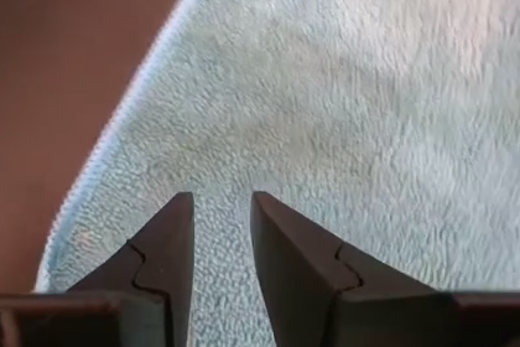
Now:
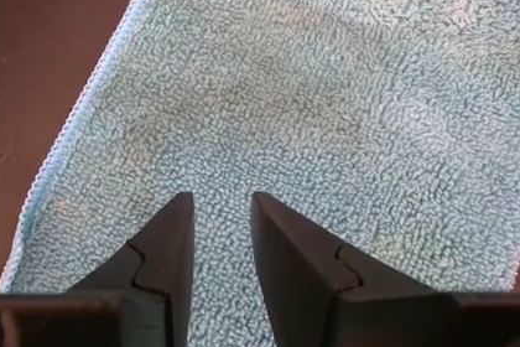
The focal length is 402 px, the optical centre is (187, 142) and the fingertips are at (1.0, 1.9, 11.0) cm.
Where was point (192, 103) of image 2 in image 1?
[214, 141]
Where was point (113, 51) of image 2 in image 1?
[139, 86]
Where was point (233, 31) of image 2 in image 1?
[255, 72]
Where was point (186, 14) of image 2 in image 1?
[211, 54]
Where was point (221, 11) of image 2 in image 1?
[244, 53]
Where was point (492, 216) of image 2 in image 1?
[493, 259]
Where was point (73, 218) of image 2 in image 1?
[97, 250]
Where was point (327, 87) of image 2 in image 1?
[342, 129]
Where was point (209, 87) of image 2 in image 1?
[231, 126]
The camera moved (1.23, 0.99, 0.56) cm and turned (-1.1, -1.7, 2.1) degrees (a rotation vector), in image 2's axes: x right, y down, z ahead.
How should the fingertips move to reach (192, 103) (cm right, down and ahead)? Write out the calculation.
Match in image 1: (214, 141)
Lens distortion: small
With the camera's turn undone = (214, 141) rotated by (1.1, 1.7, -2.1) degrees = (226, 132)
Disparity in x = 226 - 192 = 34 px
Pixels from centre = 226 - 187 = 39 px
Depth = (focal length · move right - pixels from centre · move ahead) / disparity = (402 · 1.23 - 39 · 0.56) / 34 = (494.46 - 21.84) / 34 = 472.62 / 34 = 13.9 cm
Right of the camera = (x - centre x) · depth / focal length = (192 - 187) · 13.9 / 402 = 0.2 cm
Down from the camera = (y - centre y) · depth / focal length = (103 - 142) · 13.9 / 402 = -1.3 cm
Offset = (right, down, depth) - fingertips = (0.2, -1.3, 13.9) - (1.0, 1.9, 11.0) = (-0.8, -3.2, 2.9) cm
If I closed now, would that point be between the fingertips? no
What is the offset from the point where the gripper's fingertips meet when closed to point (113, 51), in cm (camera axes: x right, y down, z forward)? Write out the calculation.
Match in image 1: (139, 86)
Lens distortion: small
With the camera's turn undone = (139, 86) rotated by (1.1, 1.7, -2.1) degrees = (149, 80)
Disparity in x = 149 - 113 = 36 px
Pixels from centre = 149 - 187 = -38 px
Depth = (focal length · move right - pixels from centre · move ahead) / disparity = (402 · 1.23 - (-38) · 0.56) / 36 = (494.46 - (-21.28)) / 36 = 515.74 / 36 = 14.3 cm
Right of the camera = (x - centre x) · depth / focal length = (113 - 187) · 14.3 / 402 = -2.6 cm
Down from the camera = (y - centre y) · depth / focal length = (51 - 142) · 14.3 / 402 = -3.2 cm
Offset = (right, down, depth) - fingertips = (-2.6, -3.2, 14.3) - (1.0, 1.9, 11.0) = (-3.6, -5.1, 3.3) cm
If I closed now, would that point be between the fingertips? no
